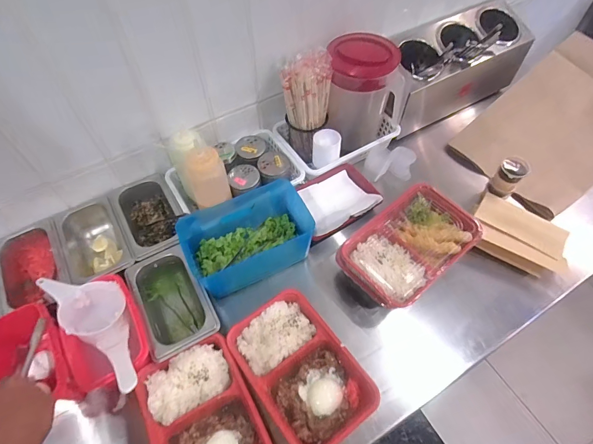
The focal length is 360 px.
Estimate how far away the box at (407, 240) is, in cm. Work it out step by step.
Edge pixels: (360, 288), (453, 202)
Real size ≈ 21.3 cm
Size in pixels = √((453 − 360)² + (288 − 202)²) = 127 px
Distance from the camera = focal length × real size / size in pixels = 360 × 21.3 / 127 = 60.4 cm
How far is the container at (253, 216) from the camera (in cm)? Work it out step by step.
Edge pixels: (188, 265), (309, 209)
Real size ≈ 24.0 cm
Size in pixels = √((309 − 188)² + (265 − 209)²) = 133 px
Distance from the camera = focal length × real size / size in pixels = 360 × 24.0 / 133 = 65.0 cm
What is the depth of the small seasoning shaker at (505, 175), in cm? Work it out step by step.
Edge pixels: (522, 159), (493, 194)
Real size ≈ 8.8 cm
Size in pixels = √((522 − 493)² + (194 − 159)²) = 45 px
Distance from the camera = focal length × real size / size in pixels = 360 × 8.8 / 45 = 70.4 cm
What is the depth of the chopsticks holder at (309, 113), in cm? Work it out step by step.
Edge pixels: (307, 51), (307, 163)
Real size ≈ 22.5 cm
Size in pixels = 163 − 51 = 112 px
Distance from the camera = focal length × real size / size in pixels = 360 × 22.5 / 112 = 72.3 cm
